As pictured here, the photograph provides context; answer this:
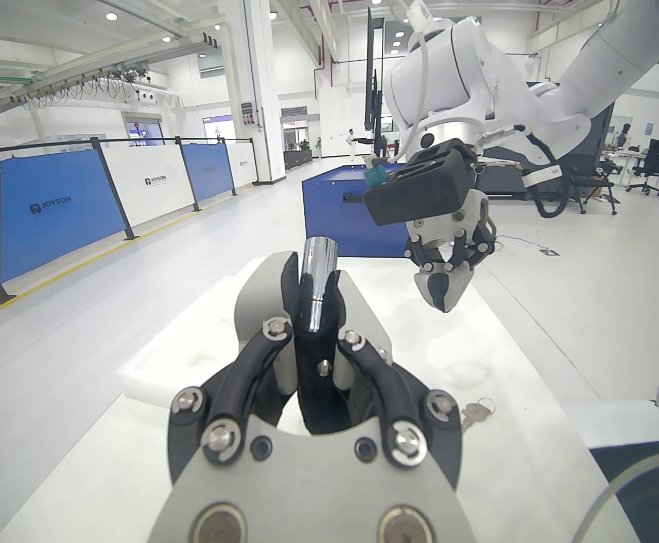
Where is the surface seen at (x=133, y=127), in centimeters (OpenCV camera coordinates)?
(-413.2, -338.2, 532.3)

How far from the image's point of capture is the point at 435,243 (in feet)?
0.814

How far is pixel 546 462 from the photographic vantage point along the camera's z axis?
0.757 feet

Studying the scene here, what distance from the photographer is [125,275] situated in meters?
2.140

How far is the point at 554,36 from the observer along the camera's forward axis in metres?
4.547

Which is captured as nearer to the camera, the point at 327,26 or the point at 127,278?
the point at 127,278

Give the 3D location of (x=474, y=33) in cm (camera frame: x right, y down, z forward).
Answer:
(14.1, -21.4, 19.7)

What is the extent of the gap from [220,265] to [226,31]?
4947 mm

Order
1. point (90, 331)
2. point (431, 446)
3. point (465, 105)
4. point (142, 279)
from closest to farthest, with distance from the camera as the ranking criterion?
point (431, 446)
point (465, 105)
point (90, 331)
point (142, 279)

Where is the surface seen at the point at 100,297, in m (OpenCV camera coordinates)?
(-1.645, 0.169, 1.814)

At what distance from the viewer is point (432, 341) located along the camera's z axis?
40.7 centimetres

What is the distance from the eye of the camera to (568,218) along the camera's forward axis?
2819mm

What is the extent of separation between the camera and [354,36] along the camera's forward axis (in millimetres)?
5995

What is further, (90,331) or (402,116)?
(90,331)

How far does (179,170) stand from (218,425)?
15.413ft

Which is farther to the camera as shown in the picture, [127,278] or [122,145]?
[122,145]

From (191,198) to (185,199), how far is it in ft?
0.492

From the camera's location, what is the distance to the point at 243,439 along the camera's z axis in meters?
0.060

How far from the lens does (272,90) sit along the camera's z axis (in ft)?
16.988

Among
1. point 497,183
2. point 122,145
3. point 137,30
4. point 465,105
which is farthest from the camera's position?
point 137,30

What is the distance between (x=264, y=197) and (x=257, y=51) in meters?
2.745

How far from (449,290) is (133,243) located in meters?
3.599

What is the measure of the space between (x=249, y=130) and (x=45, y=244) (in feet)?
14.943
